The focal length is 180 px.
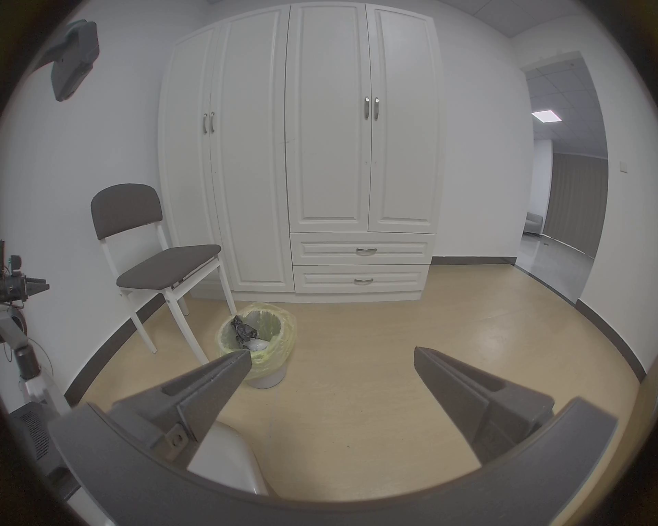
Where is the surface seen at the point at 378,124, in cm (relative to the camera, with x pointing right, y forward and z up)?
(23.1, 68.0, 64.0)

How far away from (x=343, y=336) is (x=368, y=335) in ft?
0.40

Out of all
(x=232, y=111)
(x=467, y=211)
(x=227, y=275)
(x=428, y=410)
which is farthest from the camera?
(x=467, y=211)

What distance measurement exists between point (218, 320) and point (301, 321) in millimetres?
490

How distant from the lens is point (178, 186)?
762 millimetres

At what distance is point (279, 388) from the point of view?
0.58m

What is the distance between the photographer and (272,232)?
0.89 m

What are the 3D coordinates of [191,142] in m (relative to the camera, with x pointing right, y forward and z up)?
(-0.726, 0.672, 0.636)

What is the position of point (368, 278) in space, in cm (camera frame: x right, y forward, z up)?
(22.6, 100.4, -8.8)

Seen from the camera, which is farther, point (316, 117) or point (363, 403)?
point (316, 117)

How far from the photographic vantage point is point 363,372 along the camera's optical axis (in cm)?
64.6

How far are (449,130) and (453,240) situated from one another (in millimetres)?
999

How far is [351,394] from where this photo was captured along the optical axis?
55.9cm

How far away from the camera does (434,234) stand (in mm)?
896

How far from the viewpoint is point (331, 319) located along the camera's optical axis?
37.37 inches

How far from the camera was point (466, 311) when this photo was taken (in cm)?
94.4

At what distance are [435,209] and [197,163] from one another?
1282mm

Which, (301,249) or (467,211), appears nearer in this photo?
(301,249)

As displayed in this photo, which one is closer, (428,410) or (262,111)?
(428,410)

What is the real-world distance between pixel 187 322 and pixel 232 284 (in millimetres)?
361

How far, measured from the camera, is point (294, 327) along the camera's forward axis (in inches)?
24.50

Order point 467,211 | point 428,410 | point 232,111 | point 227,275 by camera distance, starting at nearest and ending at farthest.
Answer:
point 428,410 < point 232,111 < point 227,275 < point 467,211

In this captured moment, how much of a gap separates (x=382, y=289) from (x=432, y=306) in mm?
352
